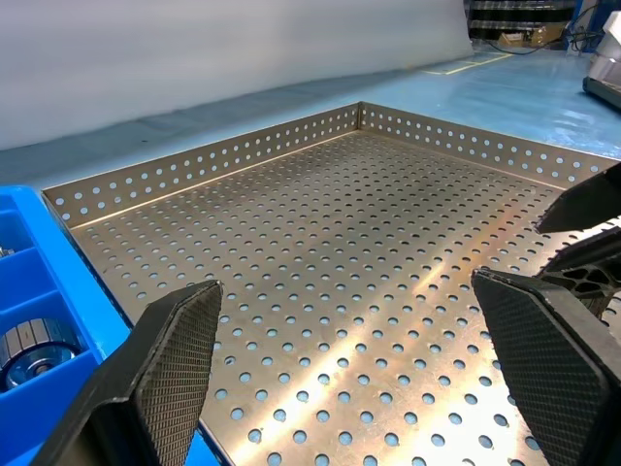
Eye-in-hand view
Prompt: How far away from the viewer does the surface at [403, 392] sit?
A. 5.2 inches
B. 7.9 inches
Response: B.

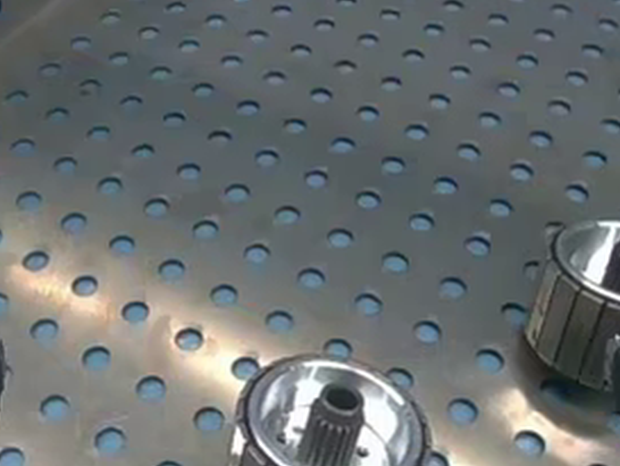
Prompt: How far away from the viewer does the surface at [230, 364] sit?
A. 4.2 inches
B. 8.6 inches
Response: B.

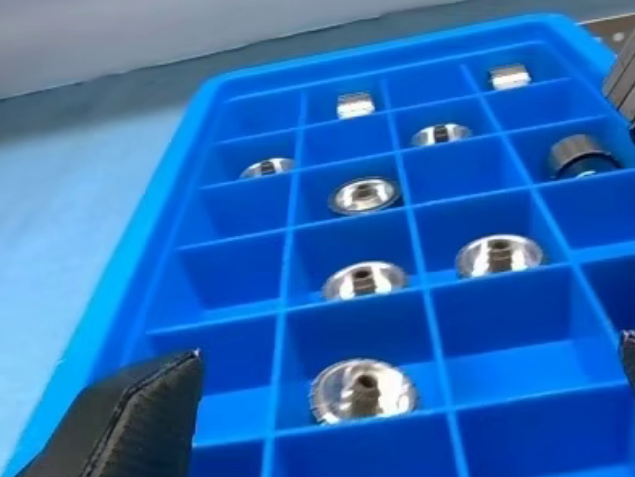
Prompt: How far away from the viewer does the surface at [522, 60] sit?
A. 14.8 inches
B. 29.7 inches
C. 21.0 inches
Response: A.

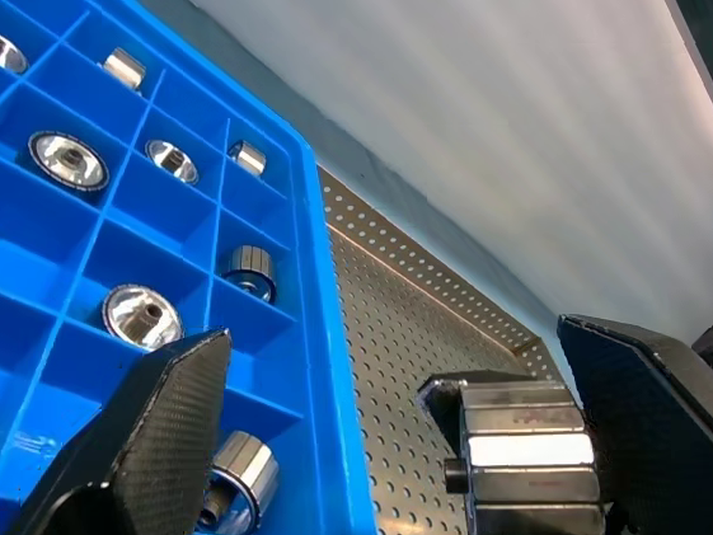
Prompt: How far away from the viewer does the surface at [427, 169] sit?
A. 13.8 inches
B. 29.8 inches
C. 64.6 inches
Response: B.

